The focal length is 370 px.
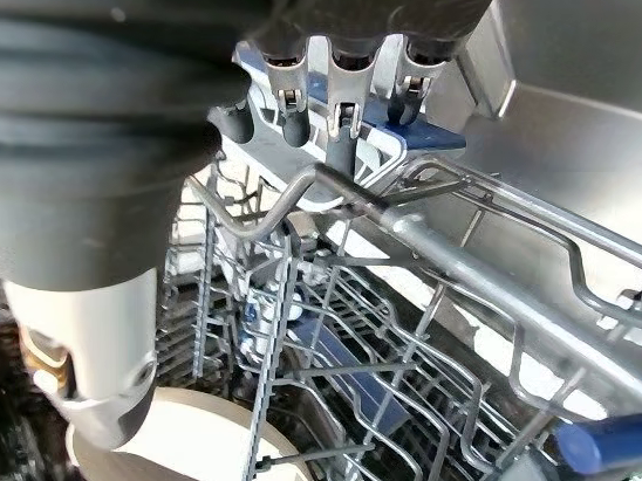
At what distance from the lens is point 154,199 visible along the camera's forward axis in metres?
0.07

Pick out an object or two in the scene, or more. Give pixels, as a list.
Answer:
- large plate (186, 439)

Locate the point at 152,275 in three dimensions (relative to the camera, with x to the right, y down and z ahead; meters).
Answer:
(-0.043, 0.009, 0.091)

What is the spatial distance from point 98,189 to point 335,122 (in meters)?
0.13

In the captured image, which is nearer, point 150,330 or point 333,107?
point 150,330

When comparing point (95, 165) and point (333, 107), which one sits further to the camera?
point (333, 107)

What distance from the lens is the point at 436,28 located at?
0.294ft

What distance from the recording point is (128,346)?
0.10 m

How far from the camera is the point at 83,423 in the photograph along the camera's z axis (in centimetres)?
11.4

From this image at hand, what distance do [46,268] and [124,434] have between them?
0.09 meters

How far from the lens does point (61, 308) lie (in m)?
0.08

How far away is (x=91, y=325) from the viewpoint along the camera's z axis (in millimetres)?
88

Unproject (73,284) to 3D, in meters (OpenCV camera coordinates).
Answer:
(-0.054, 0.010, 0.078)

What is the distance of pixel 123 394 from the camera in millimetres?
112

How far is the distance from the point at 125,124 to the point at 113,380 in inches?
3.24

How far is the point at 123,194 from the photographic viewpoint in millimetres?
65

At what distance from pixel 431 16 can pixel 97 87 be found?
70 millimetres

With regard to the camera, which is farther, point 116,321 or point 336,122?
point 336,122
